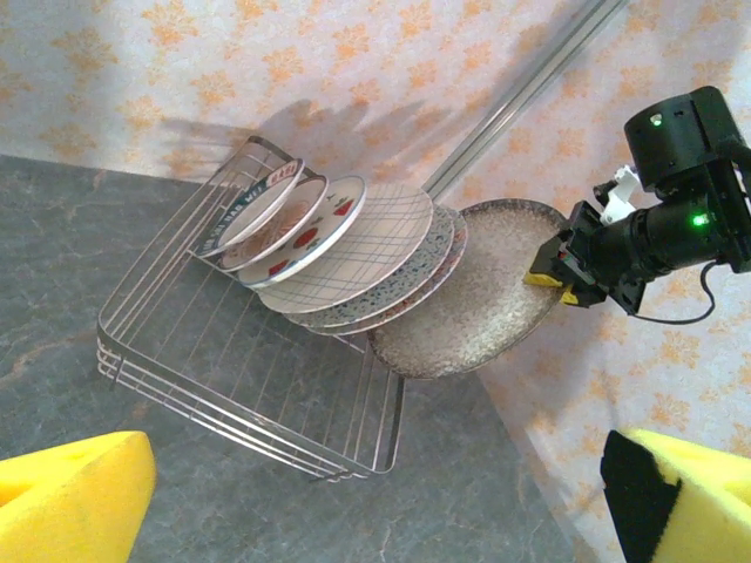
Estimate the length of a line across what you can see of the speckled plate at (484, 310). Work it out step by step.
Real size ~ 26.1 cm
Opposite edges: (416, 378), (548, 206)
Apparent size = sqrt((548 - 416)**2 + (378 - 206)**2) = 217 px
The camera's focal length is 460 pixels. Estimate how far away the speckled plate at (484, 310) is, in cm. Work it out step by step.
Distance = focal length * real size / apparent size = 460 * 26.1 / 217 = 55.3 cm
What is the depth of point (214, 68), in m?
0.561
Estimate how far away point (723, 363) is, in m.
0.617
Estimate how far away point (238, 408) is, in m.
0.411
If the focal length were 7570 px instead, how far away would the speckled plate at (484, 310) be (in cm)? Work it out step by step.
Distance = focal length * real size / apparent size = 7570 * 26.1 / 217 = 910.5 cm
